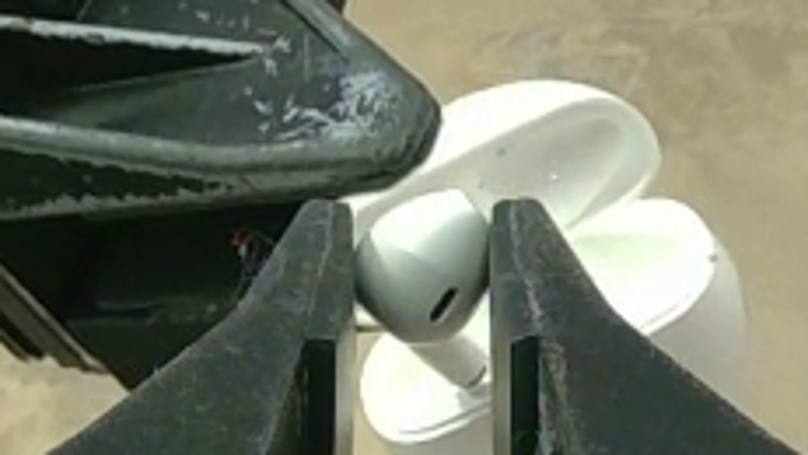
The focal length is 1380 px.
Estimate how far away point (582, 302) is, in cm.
11.1
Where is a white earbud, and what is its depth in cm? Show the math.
Location: (424, 257)
Edges: (423, 197), (423, 351)
Apparent size = 351 - 197 = 154 px
True size ~ 1.6 cm
Depth = focal length * true size / apparent size = 1380 * 1.6 / 154 = 14.3 cm
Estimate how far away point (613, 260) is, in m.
0.169
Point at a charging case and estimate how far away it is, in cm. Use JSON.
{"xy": [571, 148], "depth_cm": 17.2}
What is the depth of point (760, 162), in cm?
45.3
